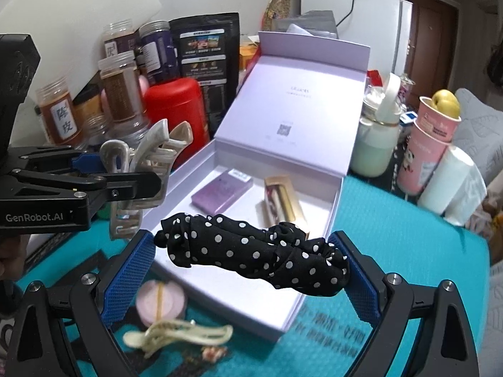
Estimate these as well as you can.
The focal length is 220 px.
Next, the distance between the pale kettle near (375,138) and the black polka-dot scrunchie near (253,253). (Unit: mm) About 327 mm.
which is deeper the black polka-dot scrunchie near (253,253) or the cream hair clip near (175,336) The cream hair clip.
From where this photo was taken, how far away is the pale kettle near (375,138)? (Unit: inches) About 12.6 in.
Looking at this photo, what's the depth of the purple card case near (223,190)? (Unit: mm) About 331 mm.
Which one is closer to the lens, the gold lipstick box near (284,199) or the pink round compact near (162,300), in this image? The pink round compact.
